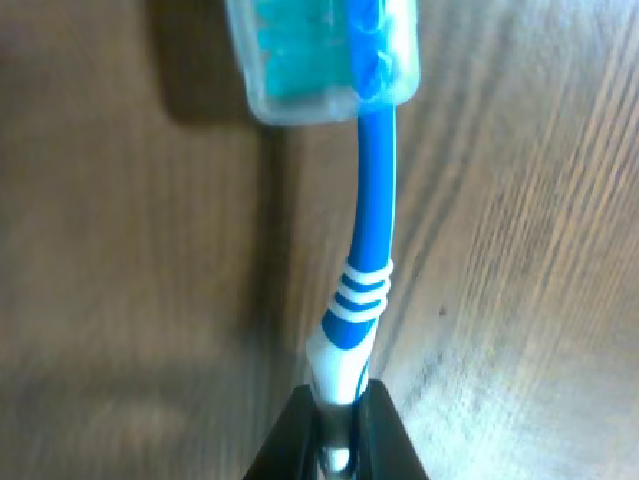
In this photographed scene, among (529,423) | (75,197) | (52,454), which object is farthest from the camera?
(529,423)

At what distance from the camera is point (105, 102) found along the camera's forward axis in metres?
0.074

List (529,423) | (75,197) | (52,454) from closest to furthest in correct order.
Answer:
(75,197)
(52,454)
(529,423)

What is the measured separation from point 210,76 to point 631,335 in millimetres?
123

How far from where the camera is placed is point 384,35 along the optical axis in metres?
0.064

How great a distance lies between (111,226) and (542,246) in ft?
0.293

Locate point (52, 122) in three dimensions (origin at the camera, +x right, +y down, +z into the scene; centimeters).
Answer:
(-4.3, -1.9, 7.4)

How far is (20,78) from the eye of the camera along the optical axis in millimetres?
71

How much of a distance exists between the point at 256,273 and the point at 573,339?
84mm

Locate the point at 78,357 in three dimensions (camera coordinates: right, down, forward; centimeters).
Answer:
(-4.9, 2.4, 9.5)

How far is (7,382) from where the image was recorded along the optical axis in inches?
3.74

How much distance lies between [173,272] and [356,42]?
5.4 centimetres

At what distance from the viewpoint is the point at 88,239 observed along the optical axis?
8.4cm

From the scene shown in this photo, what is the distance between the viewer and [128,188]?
8.1cm

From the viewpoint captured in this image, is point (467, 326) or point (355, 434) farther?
point (467, 326)

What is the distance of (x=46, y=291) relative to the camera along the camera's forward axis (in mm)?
87

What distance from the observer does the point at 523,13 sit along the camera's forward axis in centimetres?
7.9

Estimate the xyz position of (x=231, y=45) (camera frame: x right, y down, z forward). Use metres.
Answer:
(-0.014, -0.031, 0.074)

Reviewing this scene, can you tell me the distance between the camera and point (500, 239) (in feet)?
0.329

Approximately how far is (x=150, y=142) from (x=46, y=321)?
0.137 ft

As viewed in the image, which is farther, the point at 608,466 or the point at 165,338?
the point at 608,466

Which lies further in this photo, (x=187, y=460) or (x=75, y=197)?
(x=187, y=460)
